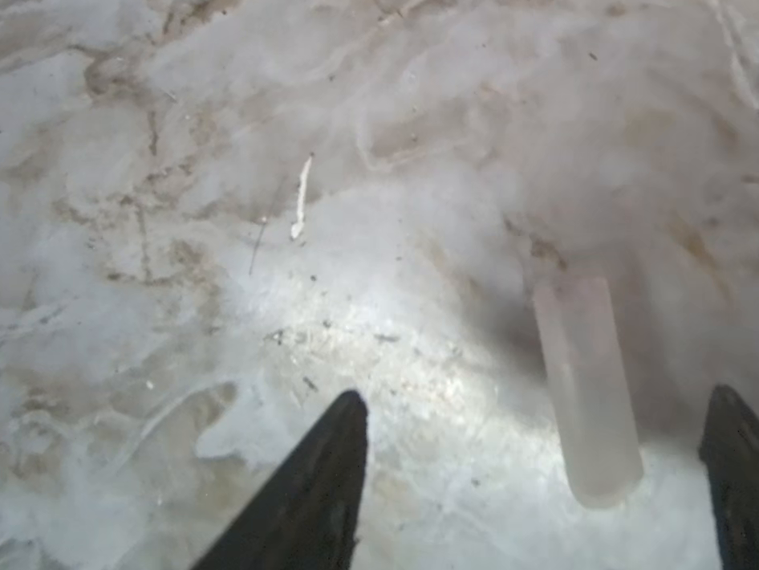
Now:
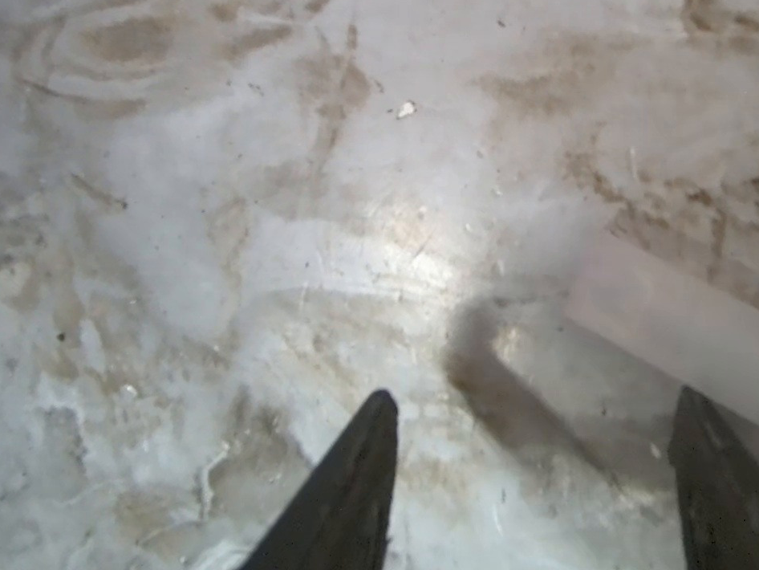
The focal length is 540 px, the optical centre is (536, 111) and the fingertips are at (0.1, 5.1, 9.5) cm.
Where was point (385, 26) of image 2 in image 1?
out of view
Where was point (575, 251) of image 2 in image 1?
[74, 265]
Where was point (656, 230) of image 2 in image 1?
[110, 232]
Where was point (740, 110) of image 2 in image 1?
[130, 136]
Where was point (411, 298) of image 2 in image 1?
out of view
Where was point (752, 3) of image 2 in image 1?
[117, 68]
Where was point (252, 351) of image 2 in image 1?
out of view
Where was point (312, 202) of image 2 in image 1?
out of view
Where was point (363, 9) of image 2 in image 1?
out of view
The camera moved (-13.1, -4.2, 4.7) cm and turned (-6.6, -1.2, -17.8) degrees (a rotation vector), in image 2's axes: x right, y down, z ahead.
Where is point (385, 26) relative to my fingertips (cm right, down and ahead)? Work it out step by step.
Match in image 1: out of view, so can't triangulate
Depth ≈ 10.9 cm
Right of the camera = (x - centre x) · depth / focal length = (385 - 536) · 10.9 / 540 = -3.0 cm
Down from the camera = (y - centre y) · depth / focal length = (26 - 111) · 10.9 / 540 = -1.7 cm
From the fingertips = (right, down, depth) - fingertips = (-3.0, -1.7, 10.9) - (0.1, 5.1, 9.5) = (-3.1, -6.8, 1.4) cm
Between the fingers? no
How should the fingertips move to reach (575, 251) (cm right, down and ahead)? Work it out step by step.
Match in image 1: (74, 265)
Lens distortion: small
With the camera's turn undone = (74, 265) rotated by (6.6, 1.2, 17.8) degrees = (83, 57)
Parallax in x = 83 - 575 = -492 px
Pixels from centre = 83 - 536 = -453 px
Depth = (focal length · move right - pixels from centre · move ahead) / parallax = (540 · (-13.1) - (-453) · 4.7) / (-492) = (-7074 - (-2129.1)) / (-492) = -4944.9 / (-492) = 10.1 cm
Right of the camera ≈ 0.7 cm
Down from the camera ≈ 2.4 cm
From the fingertips = (right, down, depth) - fingertips = (0.7, 2.4, 10.1) - (0.1, 5.1, 9.5) = (0.6, -2.7, 0.6) cm
Between the fingers? no
